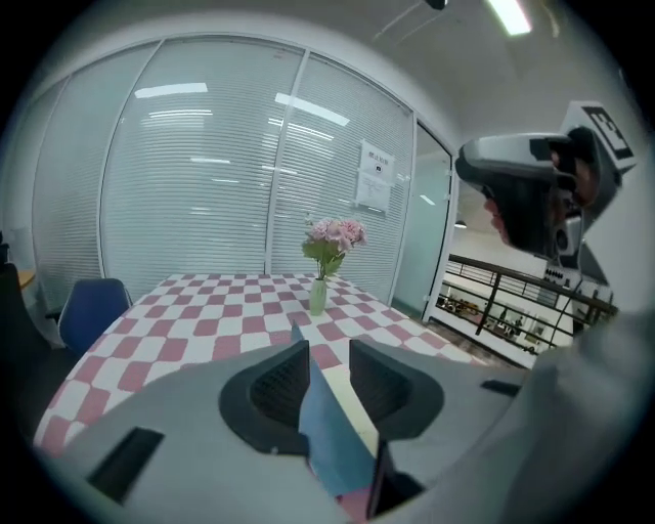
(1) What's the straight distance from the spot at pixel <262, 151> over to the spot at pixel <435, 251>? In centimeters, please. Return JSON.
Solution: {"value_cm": 207}
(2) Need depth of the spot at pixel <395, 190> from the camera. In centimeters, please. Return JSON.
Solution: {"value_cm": 113}
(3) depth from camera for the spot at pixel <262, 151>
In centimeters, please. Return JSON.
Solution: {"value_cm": 68}
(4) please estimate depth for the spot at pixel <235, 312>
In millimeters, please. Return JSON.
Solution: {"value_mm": 443}
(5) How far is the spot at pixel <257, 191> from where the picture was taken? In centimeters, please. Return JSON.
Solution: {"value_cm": 73}
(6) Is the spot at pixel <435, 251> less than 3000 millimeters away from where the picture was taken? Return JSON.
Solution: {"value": true}
